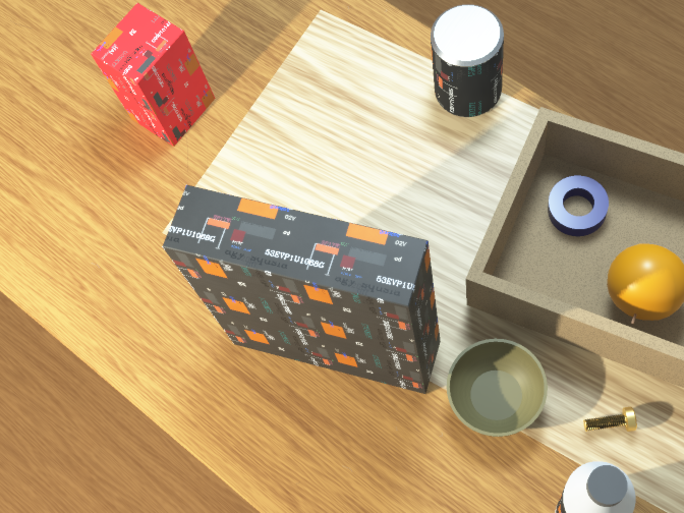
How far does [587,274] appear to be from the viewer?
1036 millimetres

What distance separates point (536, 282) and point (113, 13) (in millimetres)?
598

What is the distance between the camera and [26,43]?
123.5 cm

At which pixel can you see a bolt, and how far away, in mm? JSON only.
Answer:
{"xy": [613, 420], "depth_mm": 966}

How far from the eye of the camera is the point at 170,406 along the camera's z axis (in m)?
1.04

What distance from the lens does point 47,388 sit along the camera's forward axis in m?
1.94

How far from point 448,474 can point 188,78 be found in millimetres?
494

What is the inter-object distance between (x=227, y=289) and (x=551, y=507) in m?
0.37

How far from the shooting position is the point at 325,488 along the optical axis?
99.2 centimetres

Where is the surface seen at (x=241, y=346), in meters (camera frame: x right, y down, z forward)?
(-0.102, 0.092, 1.057)

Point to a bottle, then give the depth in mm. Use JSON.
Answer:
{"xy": [597, 491], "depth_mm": 784}

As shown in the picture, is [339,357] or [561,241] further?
[561,241]

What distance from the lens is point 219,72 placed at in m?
1.19

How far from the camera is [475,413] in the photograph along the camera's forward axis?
994mm

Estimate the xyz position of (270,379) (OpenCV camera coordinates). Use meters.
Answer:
(-0.072, 0.123, 1.040)

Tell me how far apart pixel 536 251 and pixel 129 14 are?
483 millimetres

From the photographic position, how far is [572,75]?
2.05 m

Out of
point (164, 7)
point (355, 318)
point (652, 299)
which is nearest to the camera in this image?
point (355, 318)

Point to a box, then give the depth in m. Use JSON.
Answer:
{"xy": [155, 73], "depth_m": 1.050}

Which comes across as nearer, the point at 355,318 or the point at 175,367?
the point at 355,318
